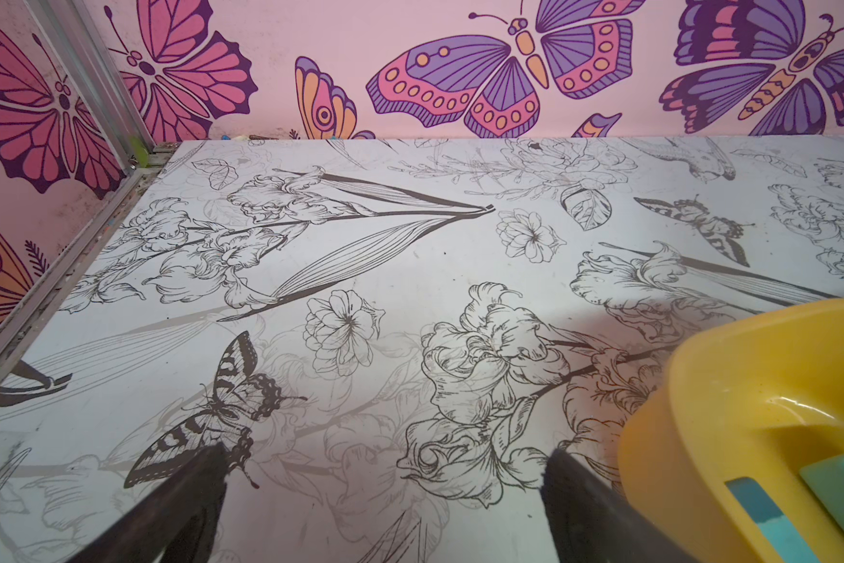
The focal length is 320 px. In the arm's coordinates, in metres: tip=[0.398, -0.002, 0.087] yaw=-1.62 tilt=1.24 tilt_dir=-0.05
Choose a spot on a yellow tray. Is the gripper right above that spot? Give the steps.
Yellow tray: at (755, 410)
Where the gripper would land: (392, 525)
Gap right in the image ≈ 0.205 m
Gap up in the image ≈ 0.049 m
Image right, in the arm's axes = (cos(yaw), sin(yaw)) = (cos(-1.62), sin(-1.62)) = (-0.049, -0.999)
Image up, in the arm's axes = (-sin(yaw), cos(yaw)) = (0.999, -0.049)
Move = gap right × image right + gap up × image up = 0.205 × (-0.049, -0.999) + 0.049 × (0.999, -0.049) = (0.039, -0.207) m
Target = tip + move = (0.398, -0.002) + (0.039, -0.207) = (0.437, -0.209) m
Distance to move = √(0.039² + (-0.207)²) = 0.211 m
Lined up (within 0.02 m)? 0.211 ≥ 0.02, so no
